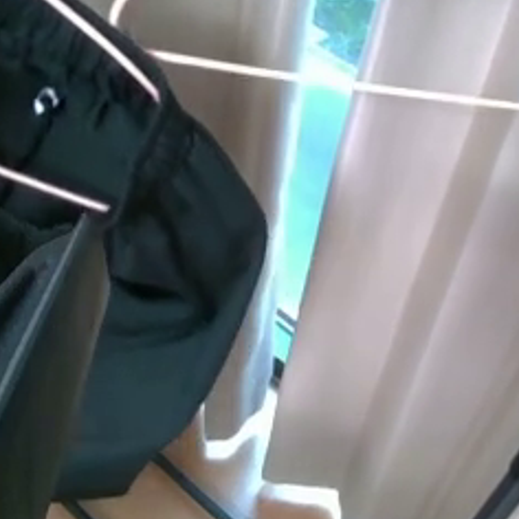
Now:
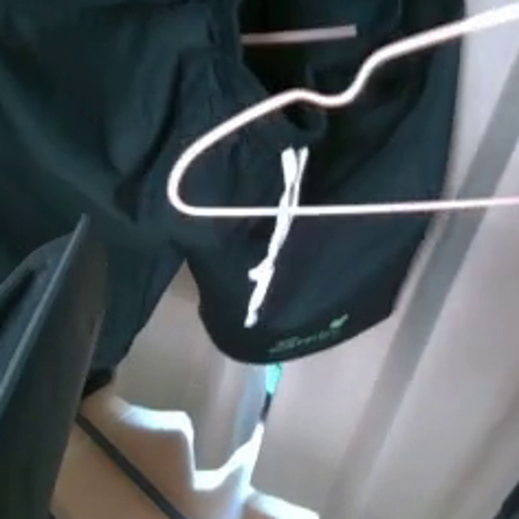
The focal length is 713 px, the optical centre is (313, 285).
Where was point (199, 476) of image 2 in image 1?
[210, 446]
